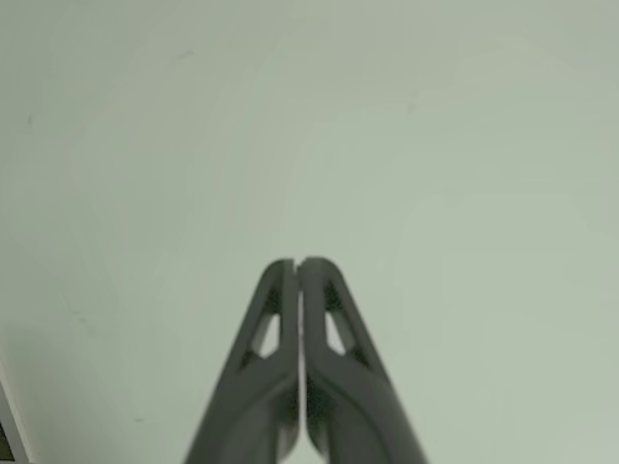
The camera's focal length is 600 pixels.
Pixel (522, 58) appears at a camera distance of 620 millimeters.
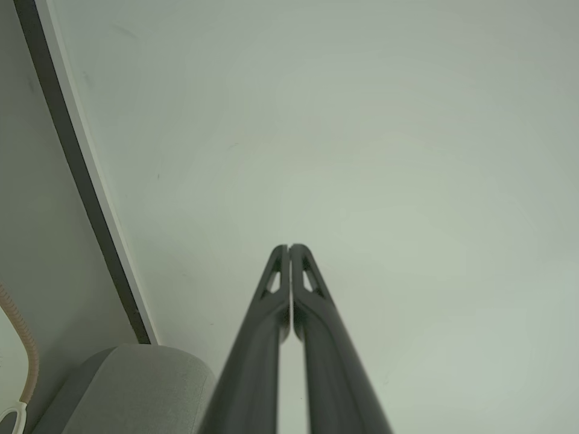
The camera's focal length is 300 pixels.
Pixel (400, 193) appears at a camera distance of 678 millimeters.
